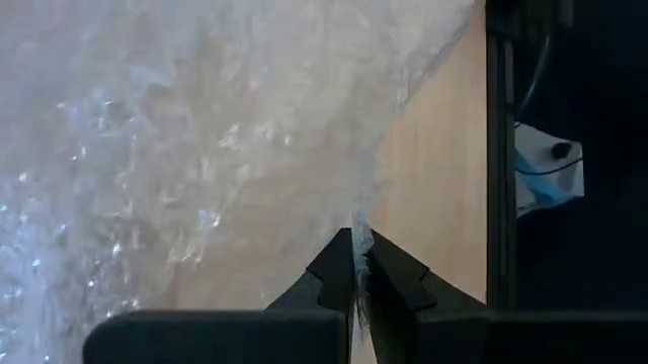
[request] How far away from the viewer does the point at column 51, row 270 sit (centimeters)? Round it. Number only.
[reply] 12
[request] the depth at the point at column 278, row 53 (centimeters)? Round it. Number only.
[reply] 17
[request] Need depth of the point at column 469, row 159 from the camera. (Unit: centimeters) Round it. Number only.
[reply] 20
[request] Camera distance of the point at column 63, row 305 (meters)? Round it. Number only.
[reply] 0.12
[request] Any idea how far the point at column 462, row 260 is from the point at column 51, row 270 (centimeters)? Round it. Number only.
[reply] 19
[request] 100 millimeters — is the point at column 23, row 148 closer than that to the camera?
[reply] No
